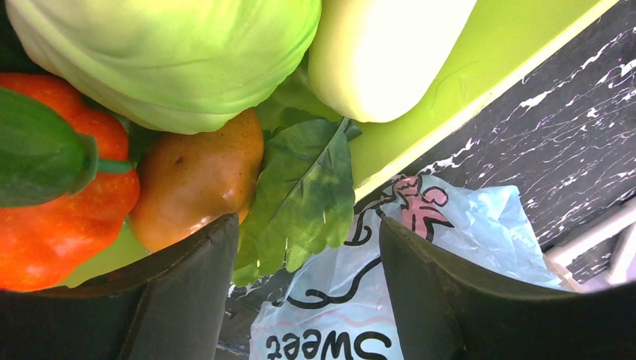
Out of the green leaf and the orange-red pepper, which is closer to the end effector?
The green leaf.

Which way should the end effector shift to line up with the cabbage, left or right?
Left.

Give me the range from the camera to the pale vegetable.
Approx. 0.133 m.

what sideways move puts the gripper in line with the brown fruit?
Left 0.050 m.

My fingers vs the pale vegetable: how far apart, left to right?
Right 0.031 m.

